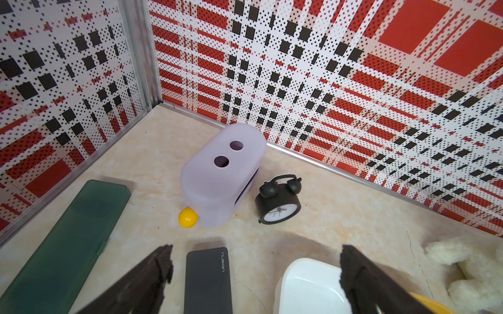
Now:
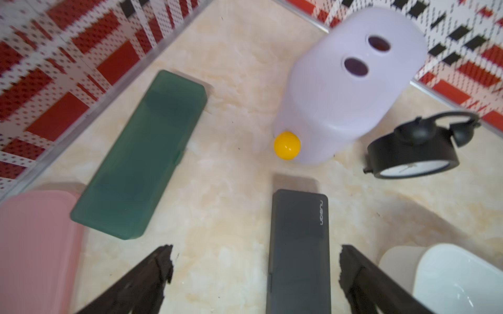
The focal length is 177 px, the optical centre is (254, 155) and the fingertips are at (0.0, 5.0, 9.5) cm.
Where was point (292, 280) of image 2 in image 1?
out of view
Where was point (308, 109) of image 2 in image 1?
[192, 192]
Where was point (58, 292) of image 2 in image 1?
out of view
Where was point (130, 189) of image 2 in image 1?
[48, 289]
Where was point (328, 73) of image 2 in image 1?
[204, 168]
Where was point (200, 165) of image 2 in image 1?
[121, 250]
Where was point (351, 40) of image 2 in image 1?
[220, 146]
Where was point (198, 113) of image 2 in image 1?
[122, 207]
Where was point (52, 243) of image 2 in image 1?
out of view
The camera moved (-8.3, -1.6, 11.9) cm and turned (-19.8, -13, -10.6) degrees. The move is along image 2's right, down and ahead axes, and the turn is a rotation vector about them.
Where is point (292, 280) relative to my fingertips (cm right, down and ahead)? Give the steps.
Match in image 1: out of view, so can't triangulate
Depth by eye ≈ 19.6 cm
Right of the camera ≈ 4.2 cm
Down from the camera ≈ 13.0 cm
Offset = (right, down, depth) − fingertips = (4.2, 13.0, 19.6) − (0.0, 5.0, 9.5) = (4.2, 8.0, 10.1) cm
Would the fingertips close on that exact spot? no
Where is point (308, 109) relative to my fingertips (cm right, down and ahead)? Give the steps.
Match in image 1: (192, 192)
Lens distortion: small
Without the rotation = (192, 192) rotated by (19.8, 13, 10.6) degrees = (235, 122)
Disparity in x = 235 − 308 = -73 px
Pixels from centre = 235 − 254 = -19 px
Depth = (focal length × move right − pixels from centre × move ahead) ÷ disparity = (177 × (-8.3) − (-19) × 11.9) ÷ (-73) = (-1469.1 − (-226.1)) ÷ (-73) = -1243 ÷ (-73) = 17.0 cm
Right of the camera ≈ 5.2 cm
Down from the camera ≈ -4.1 cm
Offset = (right, down, depth) − fingertips = (5.2, -4.1, 17.0) − (0.0, 5.0, 9.5) = (5.2, -9.1, 7.5) cm
Would the fingertips close on that exact spot? no
